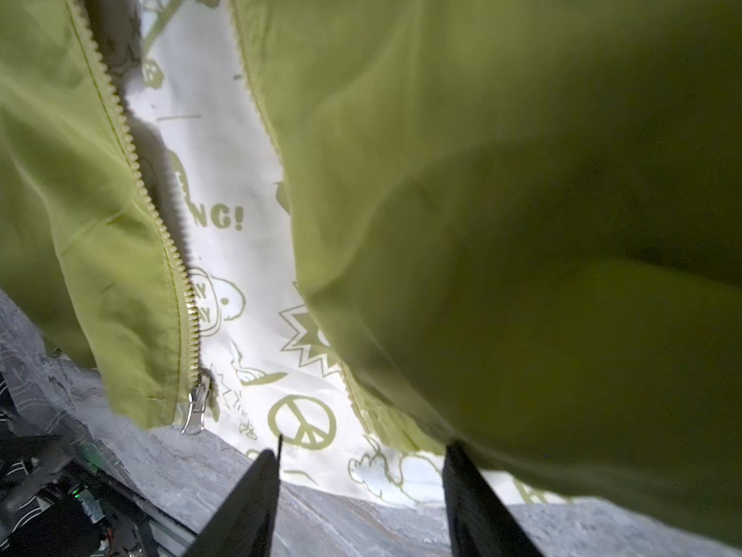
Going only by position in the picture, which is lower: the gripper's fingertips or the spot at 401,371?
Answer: In the picture, the gripper's fingertips appear lower than the spot at 401,371.
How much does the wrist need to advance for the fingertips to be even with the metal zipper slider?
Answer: Moving straight along its axis, the tool tip reaches the level of the metal zipper slider after 8.2cm.
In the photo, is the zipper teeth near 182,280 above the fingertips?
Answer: Yes.
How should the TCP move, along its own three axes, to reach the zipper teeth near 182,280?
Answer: Seen from the gripper's frame, the fingertips reach the zipper teeth near 182,280 by moving 8.9cm to the left, 1.4cm up and 8.7cm forward.
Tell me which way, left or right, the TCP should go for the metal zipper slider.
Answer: To center on the metal zipper slider, the arm must translate left.
